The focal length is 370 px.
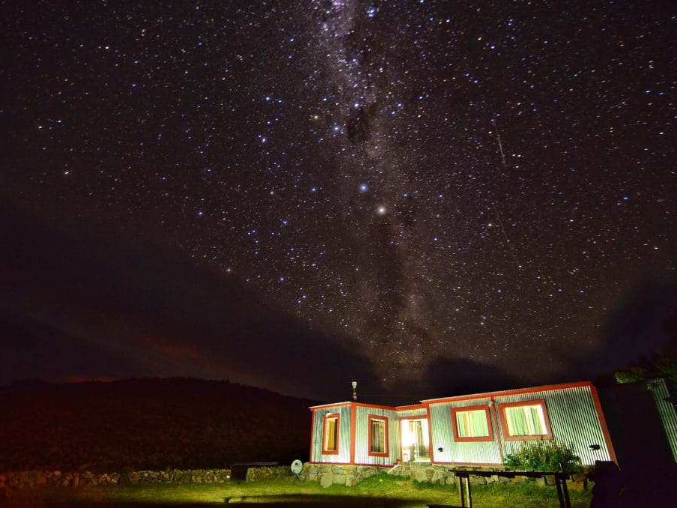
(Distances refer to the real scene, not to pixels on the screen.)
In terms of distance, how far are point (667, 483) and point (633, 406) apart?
5.71 m

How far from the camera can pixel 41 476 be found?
13948 mm

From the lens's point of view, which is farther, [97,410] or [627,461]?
[97,410]

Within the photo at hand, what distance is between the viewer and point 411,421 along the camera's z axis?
64.3ft

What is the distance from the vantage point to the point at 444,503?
37.1 feet

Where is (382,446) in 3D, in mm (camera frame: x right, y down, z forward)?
(2233, 9842, 18857)

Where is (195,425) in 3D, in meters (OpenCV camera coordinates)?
(-12.24, 14.78, 31.57)

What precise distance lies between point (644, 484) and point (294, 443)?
1140 inches

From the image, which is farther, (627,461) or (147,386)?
(147,386)

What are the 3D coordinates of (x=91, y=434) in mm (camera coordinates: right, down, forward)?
(-17312, 12716, 25783)

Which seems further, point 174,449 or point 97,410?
point 97,410

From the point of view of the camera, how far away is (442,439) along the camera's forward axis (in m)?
17.1

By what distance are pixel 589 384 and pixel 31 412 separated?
3721cm

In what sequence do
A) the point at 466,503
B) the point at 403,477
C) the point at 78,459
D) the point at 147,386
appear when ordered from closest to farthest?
the point at 466,503 < the point at 403,477 < the point at 78,459 < the point at 147,386

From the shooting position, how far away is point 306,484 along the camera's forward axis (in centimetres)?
1735

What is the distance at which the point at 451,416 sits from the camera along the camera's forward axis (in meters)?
17.0

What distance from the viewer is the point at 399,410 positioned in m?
19.9

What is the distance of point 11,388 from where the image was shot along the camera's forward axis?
35066 millimetres

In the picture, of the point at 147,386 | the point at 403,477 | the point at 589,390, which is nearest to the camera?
the point at 589,390

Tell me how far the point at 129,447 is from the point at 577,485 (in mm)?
25542

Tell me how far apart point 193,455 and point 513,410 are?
2113cm

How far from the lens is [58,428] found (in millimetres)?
25493

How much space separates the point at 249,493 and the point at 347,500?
4.07m
